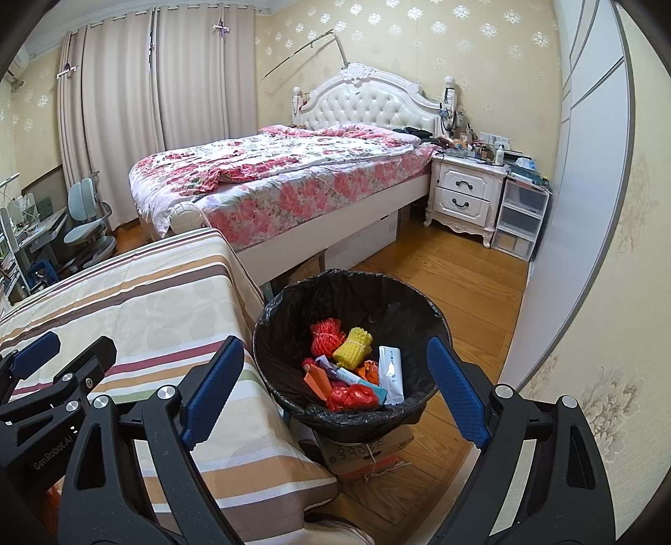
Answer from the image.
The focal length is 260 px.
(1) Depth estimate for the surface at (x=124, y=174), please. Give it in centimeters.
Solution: Approximately 188.4 centimeters.
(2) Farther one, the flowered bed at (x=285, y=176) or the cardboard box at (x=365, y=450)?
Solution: The flowered bed.
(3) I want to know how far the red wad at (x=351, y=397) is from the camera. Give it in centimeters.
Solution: Approximately 31.2 centimeters.
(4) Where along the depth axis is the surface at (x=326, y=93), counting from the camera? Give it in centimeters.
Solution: Approximately 223.3 centimeters.
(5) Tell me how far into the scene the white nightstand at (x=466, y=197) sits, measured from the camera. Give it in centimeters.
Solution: Approximately 152.9 centimeters.
